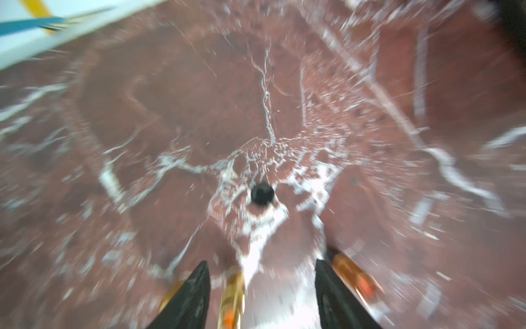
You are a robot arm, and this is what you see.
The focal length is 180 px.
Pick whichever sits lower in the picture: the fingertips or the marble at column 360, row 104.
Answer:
the fingertips
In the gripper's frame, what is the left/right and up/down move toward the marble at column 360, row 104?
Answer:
right: 11.5 cm, then up: 4.9 cm
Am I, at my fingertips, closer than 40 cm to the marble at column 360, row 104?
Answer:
yes
